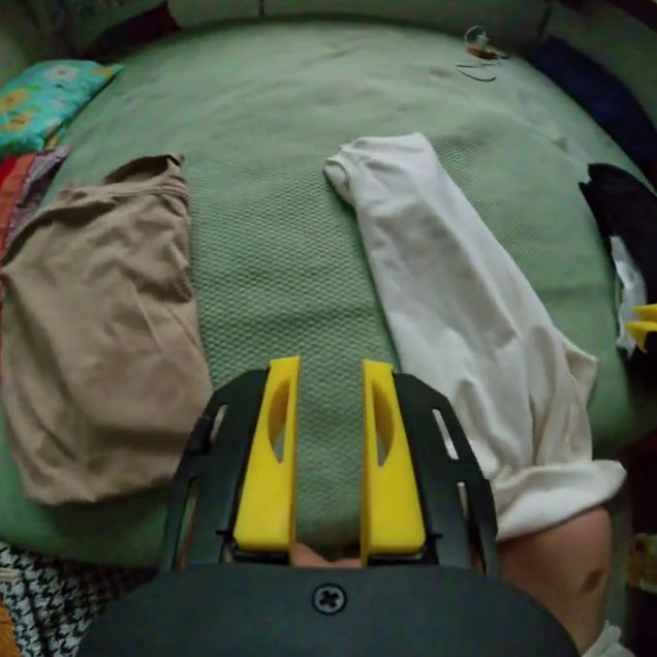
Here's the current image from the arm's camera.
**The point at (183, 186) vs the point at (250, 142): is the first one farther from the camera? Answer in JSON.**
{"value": false}

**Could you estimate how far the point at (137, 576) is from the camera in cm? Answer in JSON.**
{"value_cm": 38.3}

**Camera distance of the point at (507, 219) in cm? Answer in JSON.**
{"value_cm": 37.9}

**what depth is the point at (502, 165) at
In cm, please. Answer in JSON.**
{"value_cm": 43.0}

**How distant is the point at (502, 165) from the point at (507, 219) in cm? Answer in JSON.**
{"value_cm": 14.5}

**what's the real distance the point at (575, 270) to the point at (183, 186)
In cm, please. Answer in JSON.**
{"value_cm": 55.2}

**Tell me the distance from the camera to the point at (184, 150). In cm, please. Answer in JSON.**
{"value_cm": 39.5}

